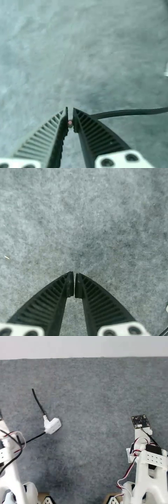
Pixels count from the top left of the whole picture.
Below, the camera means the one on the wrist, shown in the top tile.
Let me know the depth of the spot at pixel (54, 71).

~16.0cm.

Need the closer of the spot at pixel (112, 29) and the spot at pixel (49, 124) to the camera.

The spot at pixel (49, 124).

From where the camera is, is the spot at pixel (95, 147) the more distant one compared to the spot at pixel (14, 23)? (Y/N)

N.

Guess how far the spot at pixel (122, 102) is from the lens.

~16.3cm.

